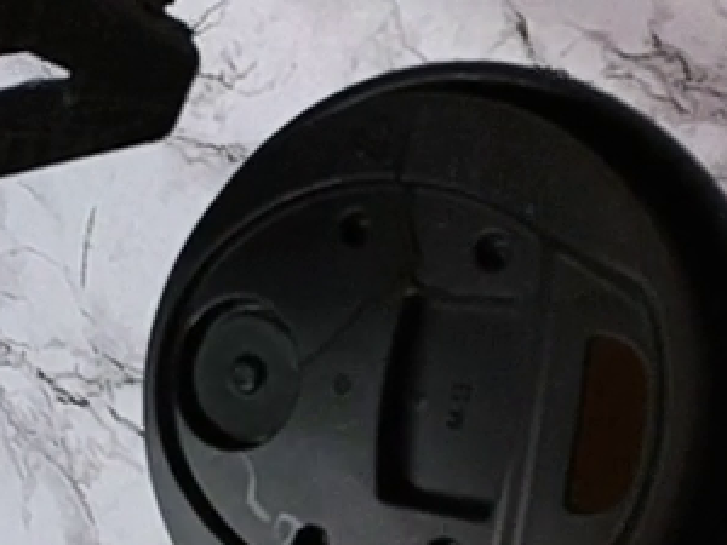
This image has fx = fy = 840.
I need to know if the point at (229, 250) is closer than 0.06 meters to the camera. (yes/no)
No
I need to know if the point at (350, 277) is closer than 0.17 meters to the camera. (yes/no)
Yes
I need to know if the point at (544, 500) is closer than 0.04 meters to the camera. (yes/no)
No
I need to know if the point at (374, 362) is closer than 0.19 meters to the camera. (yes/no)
Yes
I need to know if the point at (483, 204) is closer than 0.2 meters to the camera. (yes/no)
Yes
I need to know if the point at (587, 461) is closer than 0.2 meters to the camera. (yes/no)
Yes
